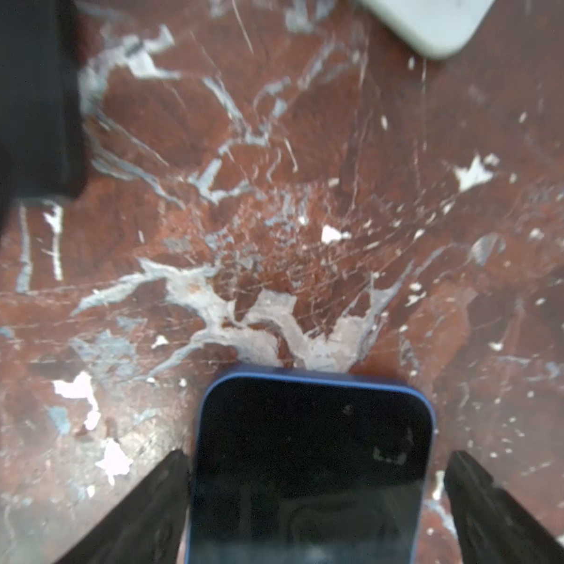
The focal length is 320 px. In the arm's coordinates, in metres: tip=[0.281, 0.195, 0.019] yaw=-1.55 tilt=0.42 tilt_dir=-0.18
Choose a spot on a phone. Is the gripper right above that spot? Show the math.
Phone: pixel (309, 468)
Spot straight below the gripper: (317, 463)
Offset right in the picture ≈ -0.003 m
Offset up in the picture ≈ -0.001 m
Picture right, in the arm's axes = (cos(yaw), sin(yaw)) = (cos(-1.55), sin(-1.55)) = (0.021, -1.000)
Picture up, in the arm's axes = (-sin(yaw), cos(yaw)) = (1.000, 0.021)
Move = offset right × picture right + offset up × picture up = -0.003 × (0.021, -1.000) + (-0.001) × (1.000, 0.021) = (-0.001, 0.003) m
Goal = tip + move = (0.281, 0.195) + (-0.001, 0.003) = (0.280, 0.198) m
Length of the move = √((-0.001)² + 0.003²) = 0.003 m
Lined up (within 0.02 m)? 0.003 < 0.02, so yes
